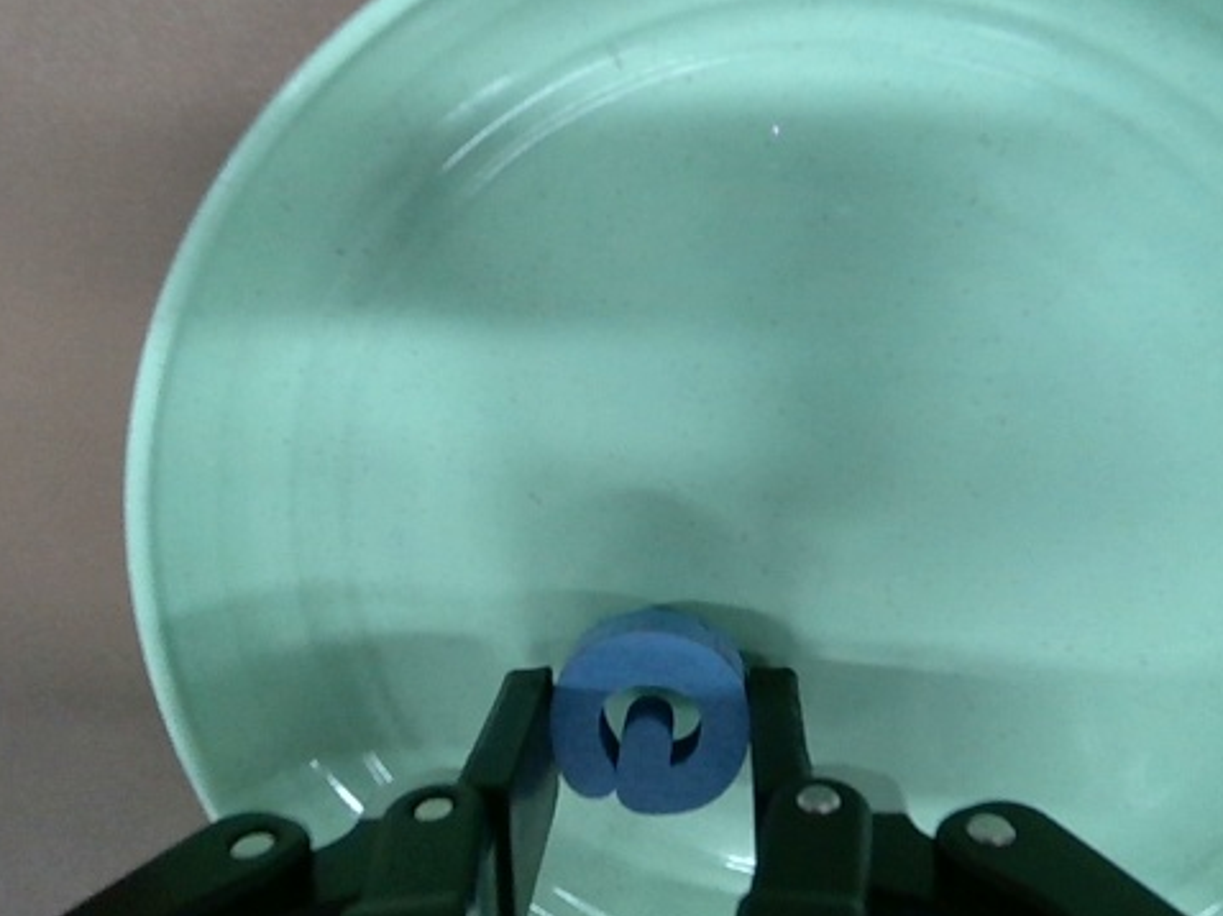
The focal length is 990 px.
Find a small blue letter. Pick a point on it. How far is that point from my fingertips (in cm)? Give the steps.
Where the fingertips would meet: pixel (649, 722), depth ~ 16.4 cm
Small blue letter: pixel (643, 740), depth ~ 14.8 cm
Forward = object depth - fingertip depth = 14.8 - 16.4 = -1.6 cm
Right of the fingertips ~ 0.0 cm
Down from the fingertips ~ -0.3 cm
Straight-line distance = sqrt(forward**2 + right**2 + down**2) = sqrt((-1.6)**2 + 0.0**2 + (-0.3)**2) = 1.6 cm
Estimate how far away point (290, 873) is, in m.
0.11
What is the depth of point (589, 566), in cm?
15.9
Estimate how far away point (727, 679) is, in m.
0.15
